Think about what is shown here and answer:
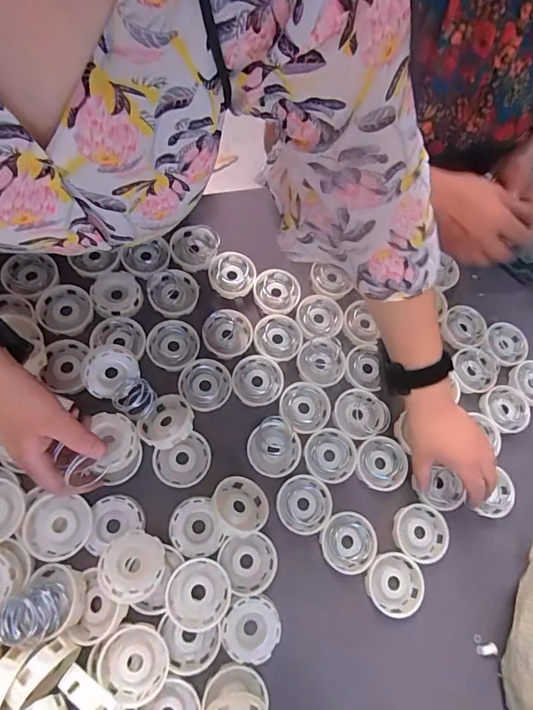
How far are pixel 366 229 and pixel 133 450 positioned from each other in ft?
1.044

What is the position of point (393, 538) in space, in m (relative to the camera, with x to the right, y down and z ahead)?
(0.145, 0.210, 0.480)

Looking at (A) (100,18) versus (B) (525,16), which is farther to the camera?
(B) (525,16)

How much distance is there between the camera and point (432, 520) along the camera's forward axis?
494 mm

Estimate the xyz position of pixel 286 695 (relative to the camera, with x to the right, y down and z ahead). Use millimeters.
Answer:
(20, 341, 419)

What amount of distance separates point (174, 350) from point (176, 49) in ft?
1.078

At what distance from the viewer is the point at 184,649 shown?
0.406 metres

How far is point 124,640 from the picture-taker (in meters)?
0.388

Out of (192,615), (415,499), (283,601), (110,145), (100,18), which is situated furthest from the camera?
(415,499)

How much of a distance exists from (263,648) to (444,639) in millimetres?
205

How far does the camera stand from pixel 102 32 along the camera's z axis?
8.37 inches

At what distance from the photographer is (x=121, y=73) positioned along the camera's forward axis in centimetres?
22.4

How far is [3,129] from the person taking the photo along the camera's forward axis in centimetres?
22.5

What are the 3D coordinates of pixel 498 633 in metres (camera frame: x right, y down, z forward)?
(0.253, 0.303, 0.457)

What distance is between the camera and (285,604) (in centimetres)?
44.5

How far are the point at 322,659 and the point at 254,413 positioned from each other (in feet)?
0.878

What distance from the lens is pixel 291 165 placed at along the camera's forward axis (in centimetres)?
37.5

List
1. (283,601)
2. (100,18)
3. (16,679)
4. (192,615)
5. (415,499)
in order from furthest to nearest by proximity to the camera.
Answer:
(415,499) → (283,601) → (192,615) → (16,679) → (100,18)

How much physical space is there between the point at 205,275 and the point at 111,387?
0.194 meters

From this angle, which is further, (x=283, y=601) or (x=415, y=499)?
(x=415, y=499)

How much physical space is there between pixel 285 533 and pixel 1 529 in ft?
0.925

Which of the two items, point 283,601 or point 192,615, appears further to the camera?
point 283,601

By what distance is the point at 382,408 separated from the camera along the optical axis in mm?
520
